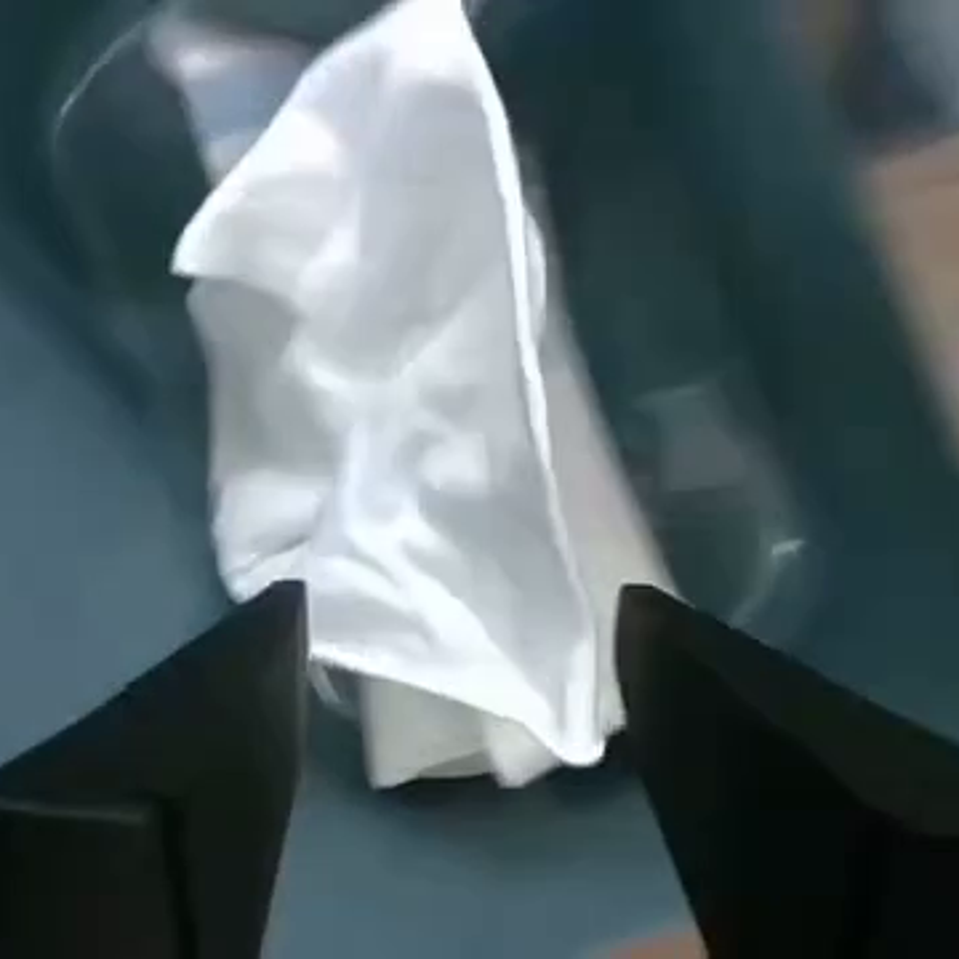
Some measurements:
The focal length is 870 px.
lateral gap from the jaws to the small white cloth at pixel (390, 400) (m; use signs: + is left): +0.009
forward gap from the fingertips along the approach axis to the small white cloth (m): 0.094
